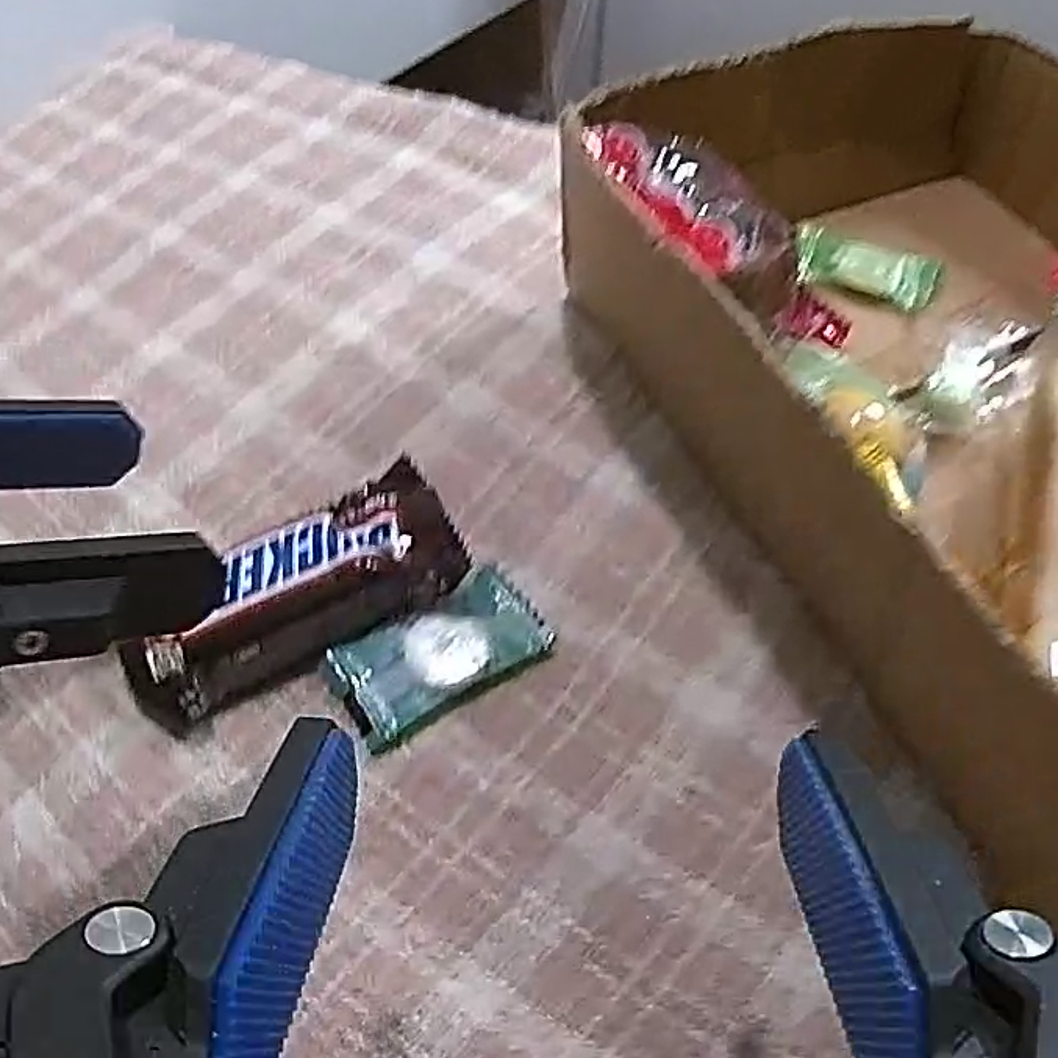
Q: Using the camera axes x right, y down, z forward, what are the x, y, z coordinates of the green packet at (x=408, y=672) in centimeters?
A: (-3.2, 3.7, 20.5)
